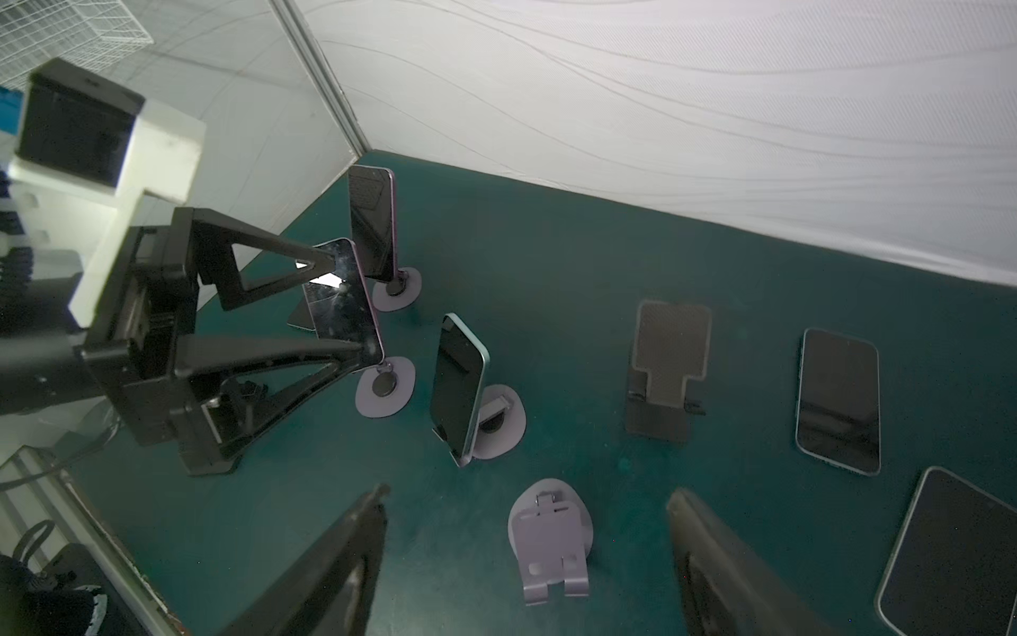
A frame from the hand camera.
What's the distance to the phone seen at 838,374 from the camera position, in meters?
0.398 meters.
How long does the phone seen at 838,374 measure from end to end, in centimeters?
14.5 centimeters.
